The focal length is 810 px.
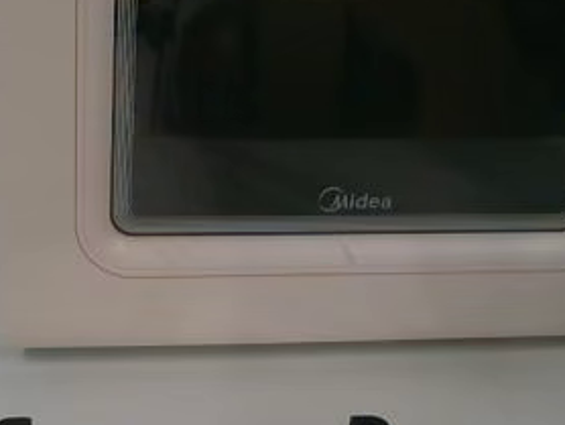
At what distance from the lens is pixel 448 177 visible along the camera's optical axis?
39.4 centimetres

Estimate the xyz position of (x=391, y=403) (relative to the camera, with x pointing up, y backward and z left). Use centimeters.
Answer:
(-9.0, -39.9, -4.9)

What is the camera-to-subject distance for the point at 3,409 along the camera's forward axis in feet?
1.191

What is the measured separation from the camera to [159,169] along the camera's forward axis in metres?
0.354

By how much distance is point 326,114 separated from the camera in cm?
36.4

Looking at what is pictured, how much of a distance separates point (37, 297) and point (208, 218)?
87 mm

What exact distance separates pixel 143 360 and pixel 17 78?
16.2 centimetres

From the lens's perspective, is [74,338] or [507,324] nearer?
[74,338]

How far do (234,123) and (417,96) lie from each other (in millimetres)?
83

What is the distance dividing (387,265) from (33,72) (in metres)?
0.190

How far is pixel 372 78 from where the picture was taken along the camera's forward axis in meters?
0.361

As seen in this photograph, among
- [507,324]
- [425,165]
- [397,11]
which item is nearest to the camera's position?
[397,11]

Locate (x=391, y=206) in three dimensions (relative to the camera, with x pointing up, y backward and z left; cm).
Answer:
(0.3, -39.3, -4.9)

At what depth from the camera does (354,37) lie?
0.350 metres

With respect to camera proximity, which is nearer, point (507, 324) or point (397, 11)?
point (397, 11)

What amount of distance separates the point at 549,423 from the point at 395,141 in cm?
14.9

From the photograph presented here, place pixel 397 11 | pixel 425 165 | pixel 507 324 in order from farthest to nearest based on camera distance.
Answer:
pixel 507 324, pixel 425 165, pixel 397 11

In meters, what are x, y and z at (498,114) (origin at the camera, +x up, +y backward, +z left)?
(0.045, -0.385, -0.096)

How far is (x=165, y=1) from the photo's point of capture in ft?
1.050

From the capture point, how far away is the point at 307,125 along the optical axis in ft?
1.193

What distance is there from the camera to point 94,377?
390 mm

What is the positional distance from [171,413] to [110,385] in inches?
1.37

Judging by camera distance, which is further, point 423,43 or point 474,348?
point 474,348
